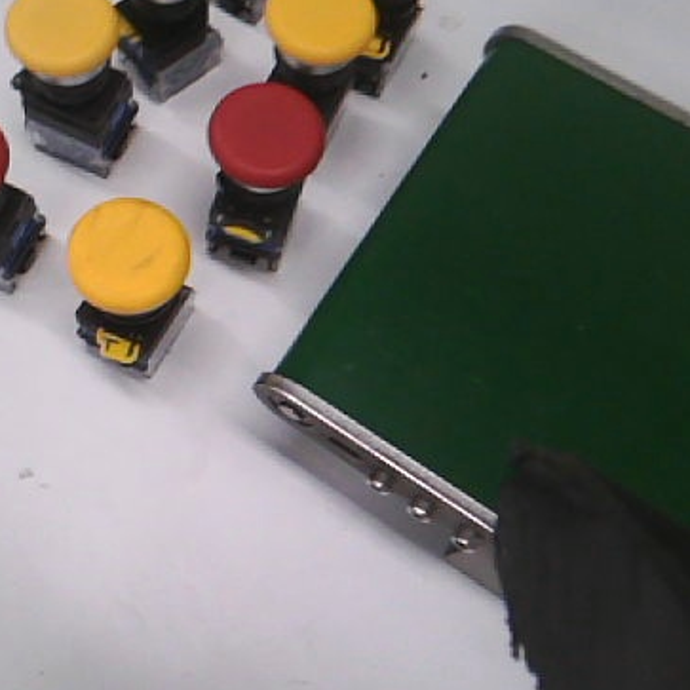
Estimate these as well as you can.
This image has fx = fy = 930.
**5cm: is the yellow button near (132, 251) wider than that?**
no

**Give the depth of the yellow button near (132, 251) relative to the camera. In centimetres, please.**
28.2cm

